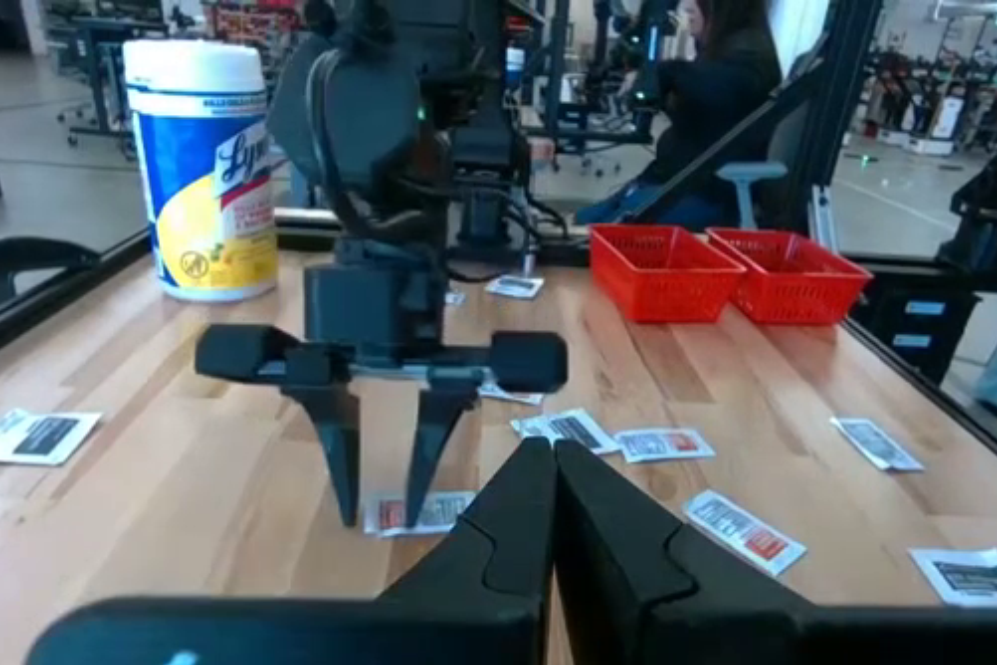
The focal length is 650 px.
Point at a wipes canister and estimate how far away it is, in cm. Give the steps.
Position in the image: (194, 80)
Opposite edges: (191, 42), (212, 300)
Size in the image = sqrt((212 - 191)^2 + (300 - 42)^2) = 259 px
True size ≈ 21.0 cm
Distance from the camera = focal length * true size / size in the image = 650 * 21.0 / 259 = 52.7 cm
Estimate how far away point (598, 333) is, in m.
0.58
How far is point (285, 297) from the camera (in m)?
0.61
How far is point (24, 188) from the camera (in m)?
3.67
